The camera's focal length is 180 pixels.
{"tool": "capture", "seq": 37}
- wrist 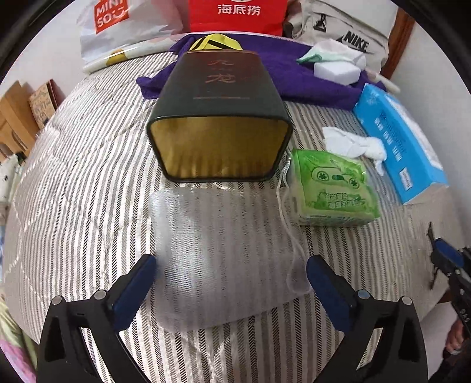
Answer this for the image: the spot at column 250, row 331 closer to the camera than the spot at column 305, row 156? yes
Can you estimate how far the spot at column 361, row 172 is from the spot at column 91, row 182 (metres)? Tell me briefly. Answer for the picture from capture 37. About 0.237 m apart.
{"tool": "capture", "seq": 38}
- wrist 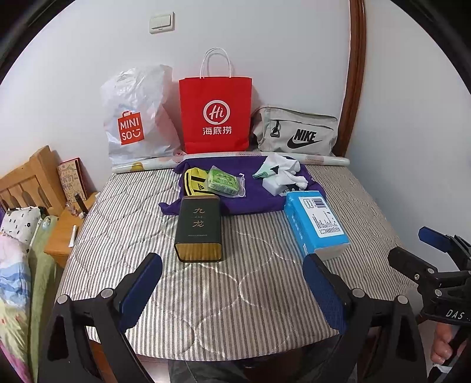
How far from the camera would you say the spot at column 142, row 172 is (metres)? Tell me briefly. Roughly 0.541 m from the viewpoint.
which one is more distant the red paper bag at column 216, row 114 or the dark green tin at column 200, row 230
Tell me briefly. The red paper bag is further.
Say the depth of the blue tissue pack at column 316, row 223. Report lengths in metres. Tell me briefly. About 0.322 m from the camera.
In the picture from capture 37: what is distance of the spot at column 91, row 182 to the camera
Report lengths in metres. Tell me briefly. Somewhere near 0.129 m.
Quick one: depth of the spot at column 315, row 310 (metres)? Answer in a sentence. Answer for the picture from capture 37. The camera is 0.100 m from the spot at column 315, row 310.
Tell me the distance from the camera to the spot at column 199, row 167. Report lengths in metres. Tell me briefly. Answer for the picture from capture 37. Looks like 0.116 m.
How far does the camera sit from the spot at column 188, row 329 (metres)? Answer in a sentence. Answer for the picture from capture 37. The camera is 0.092 m from the spot at column 188, row 329.
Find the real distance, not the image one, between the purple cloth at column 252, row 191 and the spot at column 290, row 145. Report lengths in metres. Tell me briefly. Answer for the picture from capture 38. 0.260 m or so.
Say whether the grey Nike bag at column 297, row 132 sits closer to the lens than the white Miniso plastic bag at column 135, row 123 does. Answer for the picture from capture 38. no
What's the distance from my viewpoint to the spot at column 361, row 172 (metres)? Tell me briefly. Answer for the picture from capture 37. 0.121 m or so.
